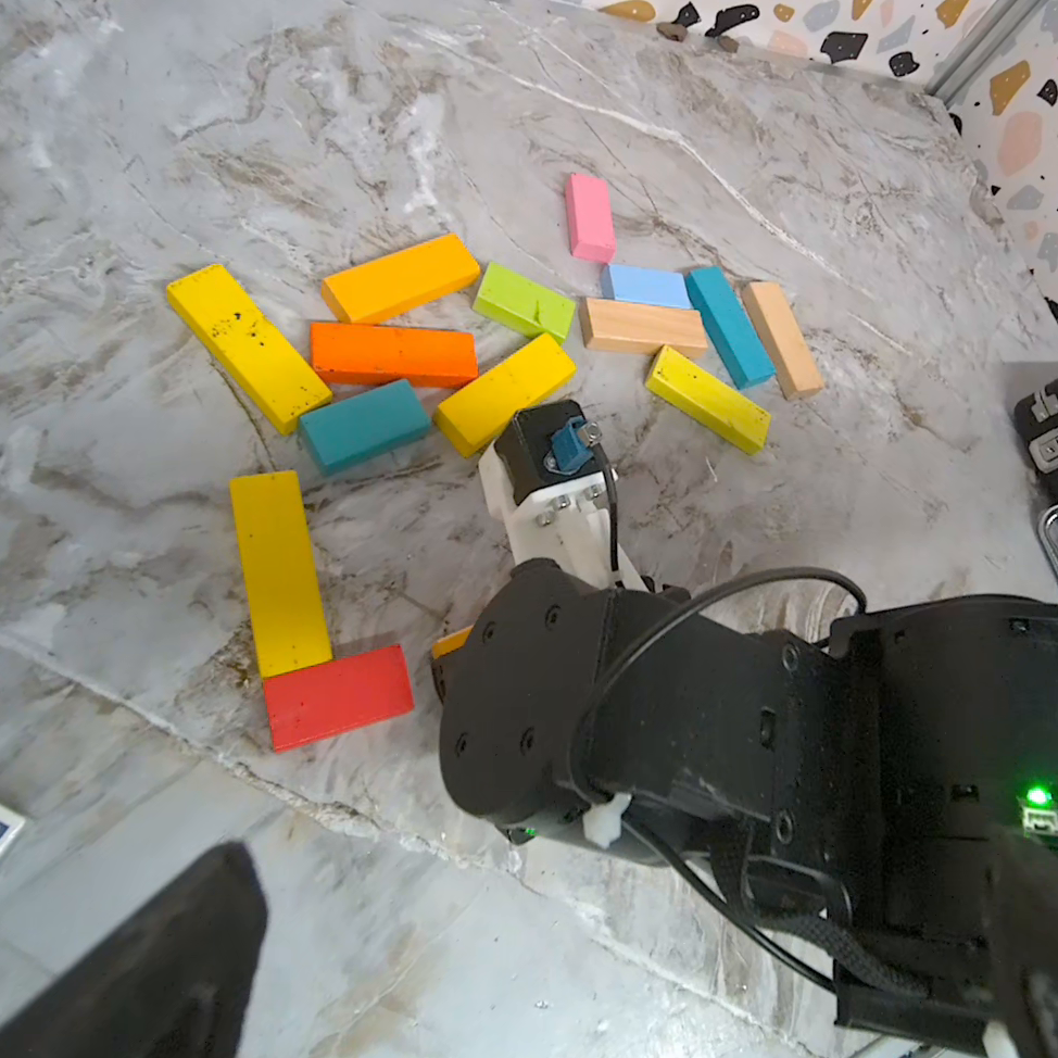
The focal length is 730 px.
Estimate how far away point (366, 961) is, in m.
0.304
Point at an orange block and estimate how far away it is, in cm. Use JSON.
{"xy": [361, 355], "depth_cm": 39.6}
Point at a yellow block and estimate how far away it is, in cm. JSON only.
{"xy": [209, 296], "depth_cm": 37.4}
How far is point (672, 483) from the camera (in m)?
0.465
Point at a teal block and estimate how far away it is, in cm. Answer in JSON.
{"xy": [361, 427], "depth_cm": 38.0}
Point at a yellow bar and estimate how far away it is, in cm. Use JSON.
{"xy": [288, 621], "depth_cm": 32.9}
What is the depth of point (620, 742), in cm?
15.5
